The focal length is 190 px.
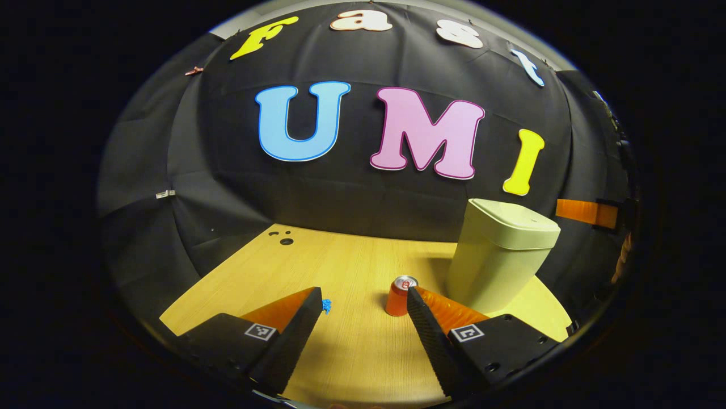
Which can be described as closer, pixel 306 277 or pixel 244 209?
pixel 306 277

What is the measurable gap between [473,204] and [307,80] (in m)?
0.67

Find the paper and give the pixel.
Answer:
(326, 307)

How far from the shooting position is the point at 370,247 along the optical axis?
2.241 feet

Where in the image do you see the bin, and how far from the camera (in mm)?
(502, 258), 259 mm

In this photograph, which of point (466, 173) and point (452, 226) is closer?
point (466, 173)

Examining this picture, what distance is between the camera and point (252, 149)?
0.57 metres

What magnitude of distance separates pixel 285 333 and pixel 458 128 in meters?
0.65

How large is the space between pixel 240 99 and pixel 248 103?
0.07 metres

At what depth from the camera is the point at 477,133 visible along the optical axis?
46.9 cm

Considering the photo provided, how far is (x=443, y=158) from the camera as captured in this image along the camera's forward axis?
527 mm

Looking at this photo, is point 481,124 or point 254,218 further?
point 254,218

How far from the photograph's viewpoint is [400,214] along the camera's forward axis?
66.6 centimetres

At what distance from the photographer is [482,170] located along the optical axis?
0.53m

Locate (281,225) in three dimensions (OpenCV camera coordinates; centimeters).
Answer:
(-37.1, 7.7, 76.7)

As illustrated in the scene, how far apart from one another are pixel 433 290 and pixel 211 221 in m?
0.93

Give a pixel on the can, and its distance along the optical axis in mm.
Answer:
[400,296], 339 mm

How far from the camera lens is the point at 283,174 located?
61.9cm

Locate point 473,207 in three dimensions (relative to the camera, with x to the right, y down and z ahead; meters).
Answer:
(0.256, -0.007, 0.363)

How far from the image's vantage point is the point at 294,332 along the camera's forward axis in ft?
0.26
